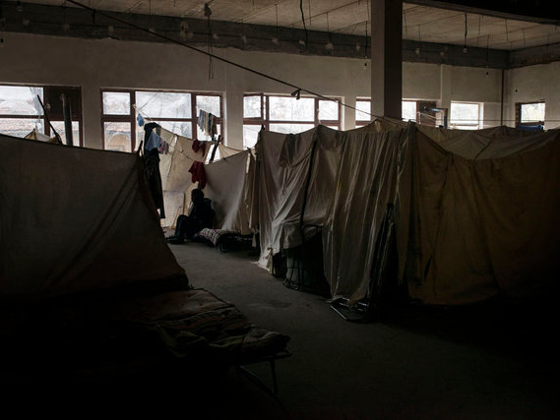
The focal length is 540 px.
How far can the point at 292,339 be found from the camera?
426cm

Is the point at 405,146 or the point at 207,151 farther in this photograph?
the point at 207,151

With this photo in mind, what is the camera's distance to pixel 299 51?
11.4 meters

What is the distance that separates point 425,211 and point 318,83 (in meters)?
7.40

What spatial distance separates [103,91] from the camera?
10113 mm

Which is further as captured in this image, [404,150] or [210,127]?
[210,127]

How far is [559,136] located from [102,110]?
7837 millimetres

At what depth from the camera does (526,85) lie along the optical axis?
43.9ft

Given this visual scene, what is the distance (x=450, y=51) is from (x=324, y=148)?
340 inches

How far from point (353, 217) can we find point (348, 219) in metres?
0.05

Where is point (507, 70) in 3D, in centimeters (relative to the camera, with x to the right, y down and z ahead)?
(587, -361, 1390)

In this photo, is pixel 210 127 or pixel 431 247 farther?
pixel 210 127

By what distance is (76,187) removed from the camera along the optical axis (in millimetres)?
4121

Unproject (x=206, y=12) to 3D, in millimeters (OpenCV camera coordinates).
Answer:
(-1312, -3518, 9673)

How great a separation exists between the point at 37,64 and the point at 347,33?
20.6 feet

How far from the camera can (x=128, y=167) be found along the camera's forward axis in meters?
4.38

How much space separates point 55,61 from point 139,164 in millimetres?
6270

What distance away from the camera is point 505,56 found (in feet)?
45.2

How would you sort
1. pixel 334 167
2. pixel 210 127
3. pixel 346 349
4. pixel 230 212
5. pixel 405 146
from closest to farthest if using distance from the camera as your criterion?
pixel 346 349
pixel 405 146
pixel 334 167
pixel 230 212
pixel 210 127

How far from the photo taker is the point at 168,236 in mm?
9096

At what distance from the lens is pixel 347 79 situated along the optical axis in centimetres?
1197

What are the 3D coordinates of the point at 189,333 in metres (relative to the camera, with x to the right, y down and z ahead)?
(-0.52, 0.71, 3.12)

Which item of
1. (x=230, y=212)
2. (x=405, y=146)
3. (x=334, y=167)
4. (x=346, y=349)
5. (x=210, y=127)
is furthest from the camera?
(x=210, y=127)
